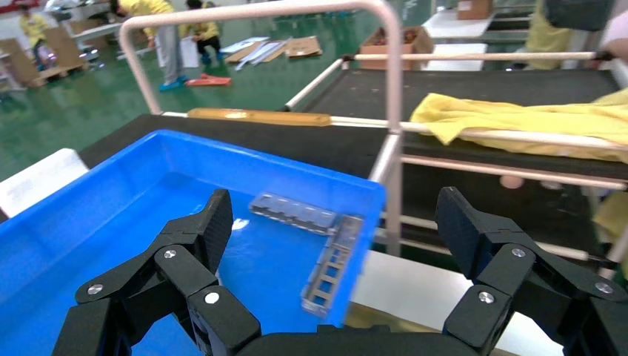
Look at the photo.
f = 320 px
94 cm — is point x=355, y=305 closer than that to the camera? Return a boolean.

True

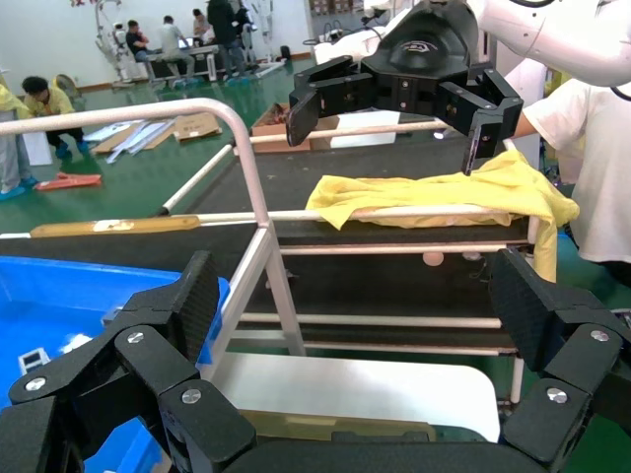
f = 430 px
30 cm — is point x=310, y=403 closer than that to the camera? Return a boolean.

False

